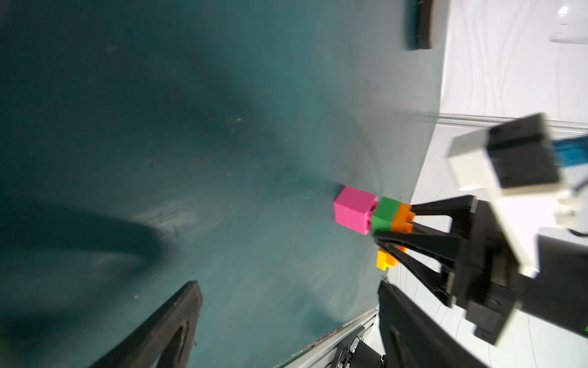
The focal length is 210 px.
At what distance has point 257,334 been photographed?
0.173 metres

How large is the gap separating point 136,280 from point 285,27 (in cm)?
14.6

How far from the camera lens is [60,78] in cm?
6.2

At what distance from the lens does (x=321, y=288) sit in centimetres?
26.0

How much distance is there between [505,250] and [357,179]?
0.473 ft

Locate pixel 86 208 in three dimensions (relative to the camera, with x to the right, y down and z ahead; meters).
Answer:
(-0.073, 0.010, 0.073)

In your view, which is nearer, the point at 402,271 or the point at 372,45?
the point at 372,45

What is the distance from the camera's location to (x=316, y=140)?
17.5cm

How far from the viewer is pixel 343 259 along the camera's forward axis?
29.9 centimetres

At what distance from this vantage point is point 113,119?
0.240ft

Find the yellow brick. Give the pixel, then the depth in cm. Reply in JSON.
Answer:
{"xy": [386, 259], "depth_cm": 22.9}

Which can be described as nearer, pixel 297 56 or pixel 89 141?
pixel 89 141

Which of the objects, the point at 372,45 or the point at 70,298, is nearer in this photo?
the point at 70,298

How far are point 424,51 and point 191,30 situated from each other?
1.496ft

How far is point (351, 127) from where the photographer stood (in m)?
0.220

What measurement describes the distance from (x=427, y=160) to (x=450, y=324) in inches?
18.98

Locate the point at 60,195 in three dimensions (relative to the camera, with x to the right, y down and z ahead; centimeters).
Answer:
(-7.6, 0.6, 6.7)

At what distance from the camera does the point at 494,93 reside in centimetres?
63.6
